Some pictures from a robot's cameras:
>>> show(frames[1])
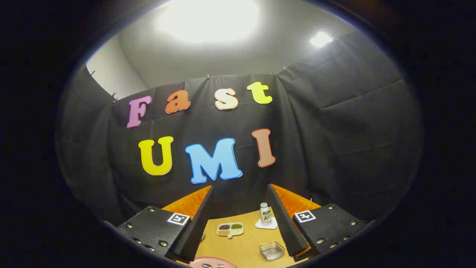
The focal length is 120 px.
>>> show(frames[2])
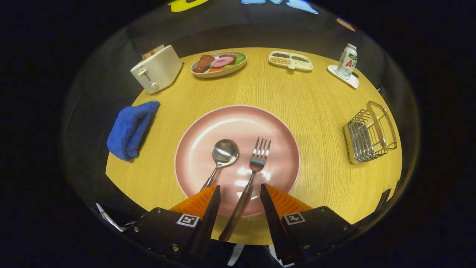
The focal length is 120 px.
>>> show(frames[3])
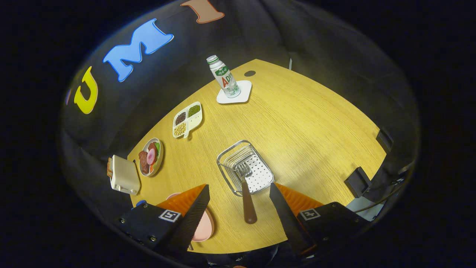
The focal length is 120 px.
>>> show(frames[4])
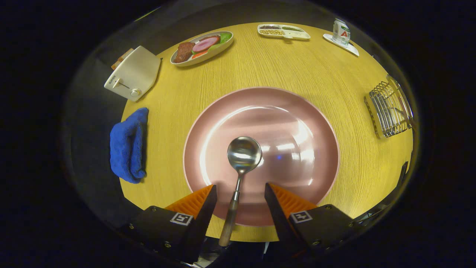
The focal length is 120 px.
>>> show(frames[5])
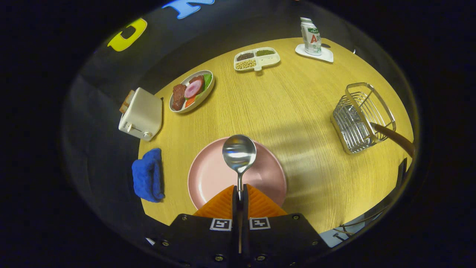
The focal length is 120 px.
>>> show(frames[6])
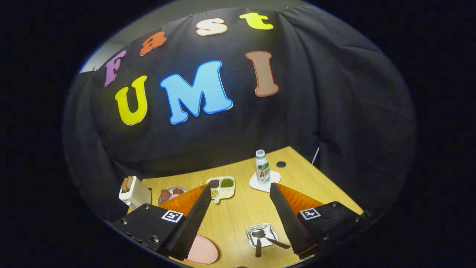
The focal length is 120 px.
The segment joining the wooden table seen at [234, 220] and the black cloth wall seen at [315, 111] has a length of 0.70 m.
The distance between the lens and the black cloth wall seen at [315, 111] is 0.57 m.
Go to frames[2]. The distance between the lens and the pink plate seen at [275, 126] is 0.19 m.
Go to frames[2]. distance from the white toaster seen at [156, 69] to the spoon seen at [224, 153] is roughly 0.34 m
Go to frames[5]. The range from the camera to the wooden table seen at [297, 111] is 0.22 m.
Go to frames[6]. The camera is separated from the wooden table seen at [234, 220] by 0.34 m.
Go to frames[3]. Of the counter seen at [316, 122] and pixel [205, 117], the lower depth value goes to the counter seen at [316, 122].
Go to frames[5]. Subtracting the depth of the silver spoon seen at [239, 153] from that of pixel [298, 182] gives 0.04 m.
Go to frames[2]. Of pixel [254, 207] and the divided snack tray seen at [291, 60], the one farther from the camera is the divided snack tray seen at [291, 60].
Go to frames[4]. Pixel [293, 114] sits 0.14 m from the camera.
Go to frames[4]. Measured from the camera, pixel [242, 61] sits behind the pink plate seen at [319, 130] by 0.07 m.
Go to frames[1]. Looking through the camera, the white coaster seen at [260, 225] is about 0.50 m away.
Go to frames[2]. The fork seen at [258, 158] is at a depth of 0.18 m.
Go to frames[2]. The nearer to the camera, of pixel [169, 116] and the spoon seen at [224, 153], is the spoon seen at [224, 153].
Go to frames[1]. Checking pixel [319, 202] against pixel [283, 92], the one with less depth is pixel [319, 202].
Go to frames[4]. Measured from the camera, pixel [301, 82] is 0.16 m away.
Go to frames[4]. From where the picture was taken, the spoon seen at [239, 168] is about 0.15 m away.
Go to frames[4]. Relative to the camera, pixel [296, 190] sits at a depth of 0.13 m.
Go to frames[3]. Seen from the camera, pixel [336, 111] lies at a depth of 0.25 m.
